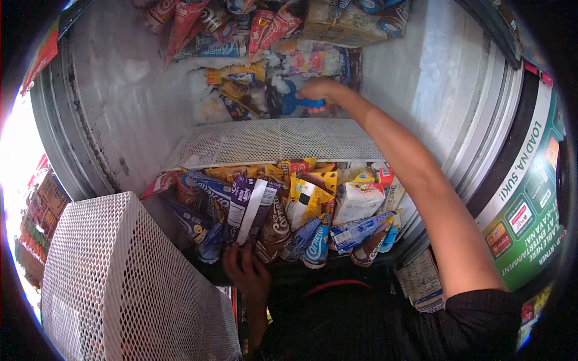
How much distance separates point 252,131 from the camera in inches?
16.72

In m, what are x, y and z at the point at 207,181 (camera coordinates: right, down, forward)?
(-0.135, -0.003, 0.289)

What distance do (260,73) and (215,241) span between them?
447 millimetres

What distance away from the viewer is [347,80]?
46.6 centimetres

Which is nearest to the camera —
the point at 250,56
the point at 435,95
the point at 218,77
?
the point at 435,95

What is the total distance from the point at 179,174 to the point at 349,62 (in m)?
0.546

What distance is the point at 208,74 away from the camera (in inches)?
17.29

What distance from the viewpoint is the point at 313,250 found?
0.348 meters

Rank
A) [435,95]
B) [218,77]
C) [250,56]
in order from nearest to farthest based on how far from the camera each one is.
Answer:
1. [435,95]
2. [250,56]
3. [218,77]

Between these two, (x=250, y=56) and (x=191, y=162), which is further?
(x=250, y=56)

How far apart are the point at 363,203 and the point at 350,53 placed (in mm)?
463

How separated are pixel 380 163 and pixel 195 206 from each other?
41.0 centimetres

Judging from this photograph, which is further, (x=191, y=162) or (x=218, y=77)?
(x=218, y=77)

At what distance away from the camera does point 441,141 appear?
0.234 meters

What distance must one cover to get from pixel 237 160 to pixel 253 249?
17.0cm

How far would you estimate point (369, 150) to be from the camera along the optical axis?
37.4 centimetres

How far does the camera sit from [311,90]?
0.331 m

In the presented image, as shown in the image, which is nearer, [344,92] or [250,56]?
[344,92]

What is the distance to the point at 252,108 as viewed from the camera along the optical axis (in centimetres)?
53.6

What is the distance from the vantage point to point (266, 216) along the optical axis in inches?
11.52

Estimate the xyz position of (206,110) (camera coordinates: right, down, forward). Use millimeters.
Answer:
(-271, -240, 537)

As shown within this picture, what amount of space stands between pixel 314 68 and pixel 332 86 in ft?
0.956

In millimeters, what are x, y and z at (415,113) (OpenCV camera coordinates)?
(257, -141, 293)
